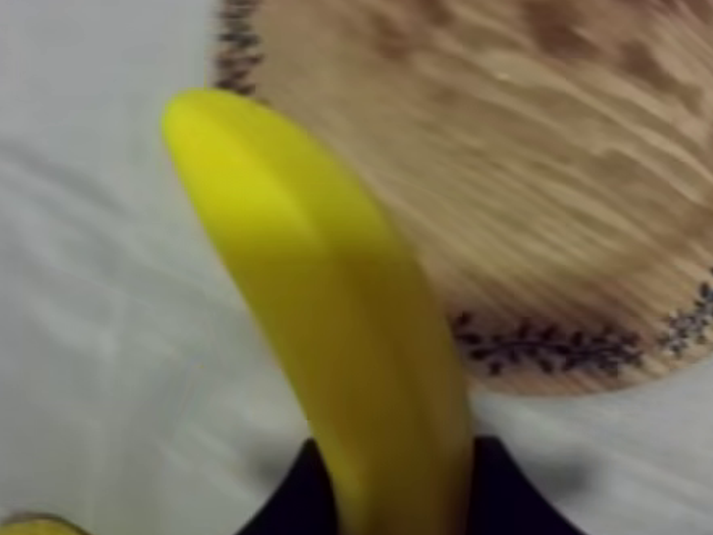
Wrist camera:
Input: Camera distance of point (552,248)?
Output: 29.4cm from the camera.
Input: What distance is point (37,138) from the camera at?
Output: About 40.1cm from the camera.
Input: is point (175,509) more distant from the lens than point (172,8)
Write 1 for yes and 0 for no.
Output: 1
Input: Need depth of point (451,146) from the camera.
Output: 30.1cm, roughly.
Input: How far is point (257,424) located from point (451,146)?
Output: Roughly 20.5cm.
